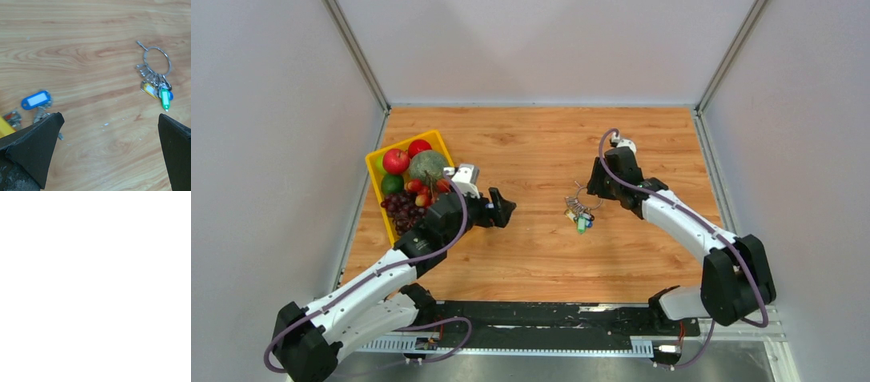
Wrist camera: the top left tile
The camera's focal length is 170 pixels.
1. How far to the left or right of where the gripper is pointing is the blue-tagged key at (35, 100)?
left by 12.2 cm
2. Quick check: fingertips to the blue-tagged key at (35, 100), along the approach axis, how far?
9.5 cm
